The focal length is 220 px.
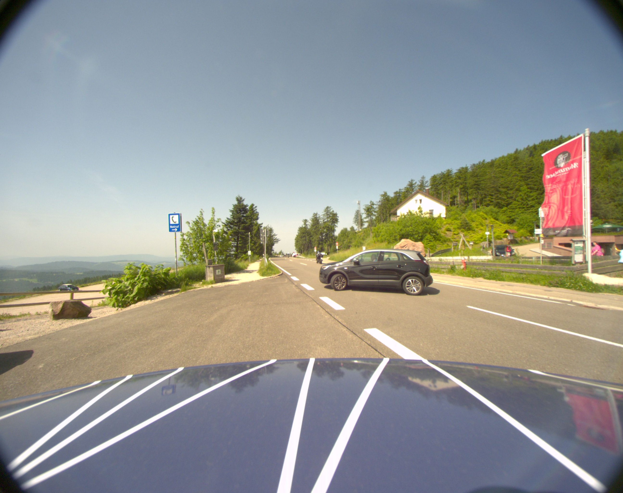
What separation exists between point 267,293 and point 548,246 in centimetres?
3307

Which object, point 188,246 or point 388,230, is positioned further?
point 388,230

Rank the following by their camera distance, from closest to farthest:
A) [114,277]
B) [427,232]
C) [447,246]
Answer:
[447,246] < [427,232] < [114,277]

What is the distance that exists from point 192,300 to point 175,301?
1.94 ft

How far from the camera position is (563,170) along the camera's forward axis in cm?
925

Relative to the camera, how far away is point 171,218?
33.4ft

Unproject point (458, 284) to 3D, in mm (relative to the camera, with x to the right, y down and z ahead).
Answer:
(7136, 1730, 10719)

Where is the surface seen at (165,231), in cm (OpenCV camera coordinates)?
(-666, -77, 992)

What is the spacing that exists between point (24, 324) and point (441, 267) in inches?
793

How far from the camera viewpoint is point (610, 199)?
7676 cm

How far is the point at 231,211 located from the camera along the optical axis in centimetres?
3708

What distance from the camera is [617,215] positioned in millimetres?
75536

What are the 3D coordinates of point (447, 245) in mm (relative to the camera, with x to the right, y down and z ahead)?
(20220, -562, 32801)

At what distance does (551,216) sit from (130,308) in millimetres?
17722

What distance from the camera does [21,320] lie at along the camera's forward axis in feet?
29.0

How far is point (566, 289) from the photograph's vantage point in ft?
27.3

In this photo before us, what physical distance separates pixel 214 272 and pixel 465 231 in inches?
1659

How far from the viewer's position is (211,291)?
9450 mm

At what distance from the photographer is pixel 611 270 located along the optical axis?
350 inches

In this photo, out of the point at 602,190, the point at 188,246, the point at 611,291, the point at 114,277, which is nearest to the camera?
the point at 611,291

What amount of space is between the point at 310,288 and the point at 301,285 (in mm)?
962

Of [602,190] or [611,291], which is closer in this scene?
[611,291]

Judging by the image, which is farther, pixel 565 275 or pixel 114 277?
pixel 114 277
